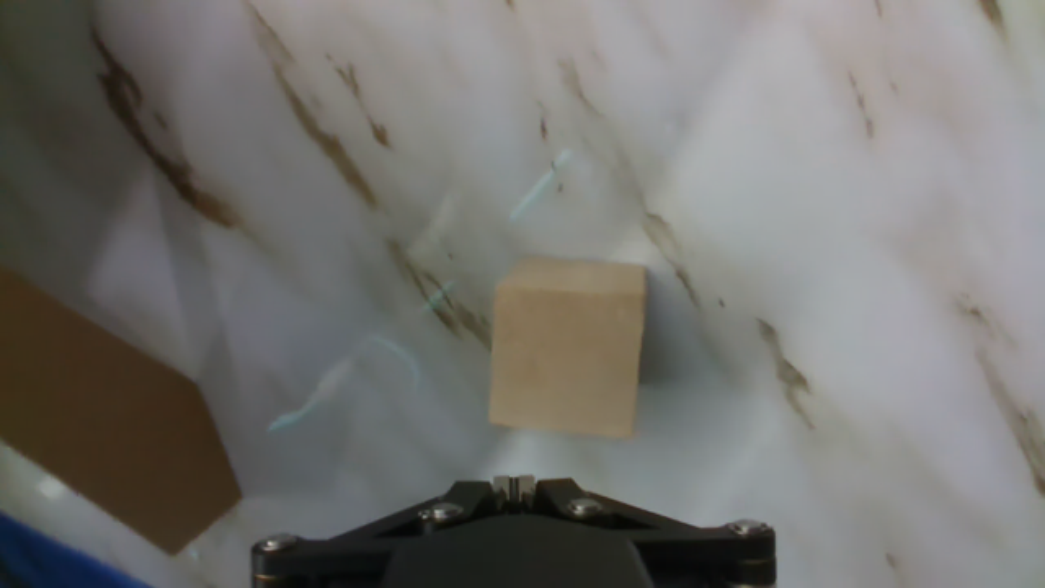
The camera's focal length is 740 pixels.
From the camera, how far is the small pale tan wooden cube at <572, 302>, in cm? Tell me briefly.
The small pale tan wooden cube at <572, 302> sits 28.4 cm from the camera.
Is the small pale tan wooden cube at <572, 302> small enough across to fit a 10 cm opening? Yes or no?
Yes
